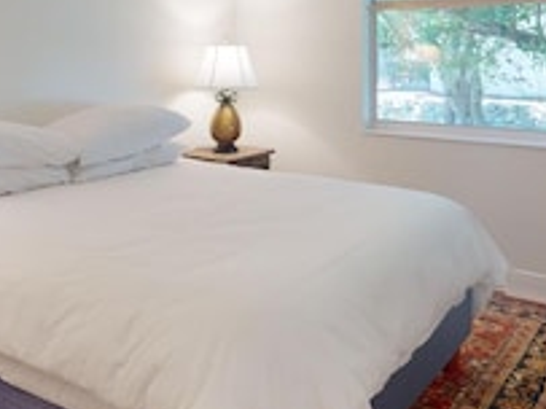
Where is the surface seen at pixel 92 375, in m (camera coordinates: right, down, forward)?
(-0.42, 0.39, 1.58)

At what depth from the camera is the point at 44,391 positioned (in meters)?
1.79

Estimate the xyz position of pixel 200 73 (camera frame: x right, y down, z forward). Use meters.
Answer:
(-0.46, -0.84, 3.96)

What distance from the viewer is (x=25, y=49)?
3.09 m

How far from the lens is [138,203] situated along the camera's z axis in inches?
98.0

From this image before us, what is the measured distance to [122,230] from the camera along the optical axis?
6.97 feet

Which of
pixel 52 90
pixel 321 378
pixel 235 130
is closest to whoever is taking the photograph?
pixel 321 378

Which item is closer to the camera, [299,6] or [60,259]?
[60,259]

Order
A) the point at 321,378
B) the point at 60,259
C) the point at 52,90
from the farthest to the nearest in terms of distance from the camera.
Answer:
the point at 52,90 → the point at 60,259 → the point at 321,378

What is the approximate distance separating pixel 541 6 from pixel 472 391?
2.03 metres

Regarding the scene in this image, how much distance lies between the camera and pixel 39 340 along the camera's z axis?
5.60 ft

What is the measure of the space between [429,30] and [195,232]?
2288 millimetres

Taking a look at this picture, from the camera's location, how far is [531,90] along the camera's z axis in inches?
135

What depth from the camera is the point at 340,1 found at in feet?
12.6

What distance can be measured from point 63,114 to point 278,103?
1.47 meters

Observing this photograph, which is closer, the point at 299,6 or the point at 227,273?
the point at 227,273

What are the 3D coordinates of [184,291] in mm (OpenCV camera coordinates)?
(-214, 198, 1596)

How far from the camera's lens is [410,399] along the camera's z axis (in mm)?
2229

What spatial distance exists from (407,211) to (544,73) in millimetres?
1641

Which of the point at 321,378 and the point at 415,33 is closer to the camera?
the point at 321,378

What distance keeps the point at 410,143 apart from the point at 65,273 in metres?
2.46

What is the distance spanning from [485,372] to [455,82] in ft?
5.63

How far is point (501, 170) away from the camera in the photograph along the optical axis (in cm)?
347
